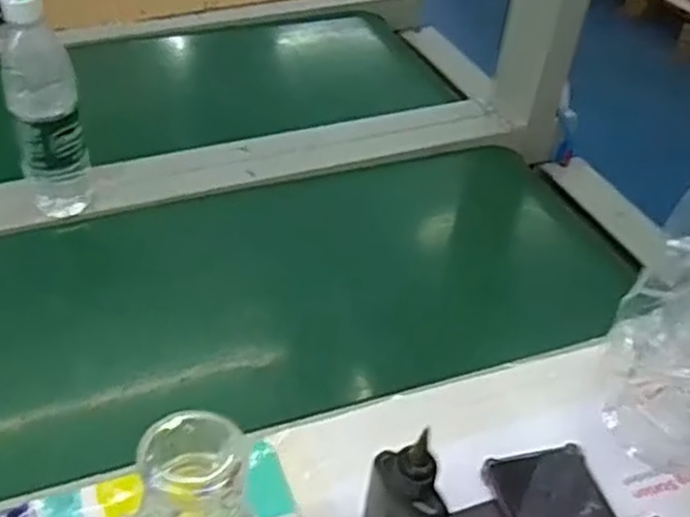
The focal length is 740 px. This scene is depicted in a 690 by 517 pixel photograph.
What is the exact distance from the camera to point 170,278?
934mm

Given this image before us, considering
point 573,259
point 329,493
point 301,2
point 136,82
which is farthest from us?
point 136,82

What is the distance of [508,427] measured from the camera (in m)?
0.594

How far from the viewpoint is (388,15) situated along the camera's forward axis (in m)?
1.206

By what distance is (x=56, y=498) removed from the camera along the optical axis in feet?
1.693

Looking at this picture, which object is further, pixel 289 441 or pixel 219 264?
pixel 219 264

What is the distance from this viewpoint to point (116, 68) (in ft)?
4.270

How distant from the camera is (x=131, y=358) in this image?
96.7cm

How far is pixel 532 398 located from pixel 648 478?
97 millimetres

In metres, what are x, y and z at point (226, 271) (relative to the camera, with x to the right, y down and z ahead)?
(-0.154, 0.017, 0.947)

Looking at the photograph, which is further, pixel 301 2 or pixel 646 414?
pixel 301 2

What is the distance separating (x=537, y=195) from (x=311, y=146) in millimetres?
285

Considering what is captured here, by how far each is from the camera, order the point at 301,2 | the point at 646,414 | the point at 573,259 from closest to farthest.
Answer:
the point at 646,414
the point at 573,259
the point at 301,2

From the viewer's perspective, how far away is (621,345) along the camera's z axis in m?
0.576

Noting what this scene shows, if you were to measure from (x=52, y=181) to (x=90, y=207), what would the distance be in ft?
0.199

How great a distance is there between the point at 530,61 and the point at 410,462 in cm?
58.9

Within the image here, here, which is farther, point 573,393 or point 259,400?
point 259,400

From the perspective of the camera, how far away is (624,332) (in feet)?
1.884

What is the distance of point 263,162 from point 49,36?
305 millimetres

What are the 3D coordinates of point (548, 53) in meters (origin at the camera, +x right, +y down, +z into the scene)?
(0.228, -0.233, 0.865)

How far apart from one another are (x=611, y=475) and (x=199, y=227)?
1.814 feet

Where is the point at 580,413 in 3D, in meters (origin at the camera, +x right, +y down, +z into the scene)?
(0.183, 0.122, 0.612)

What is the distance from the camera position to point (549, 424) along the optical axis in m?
0.598
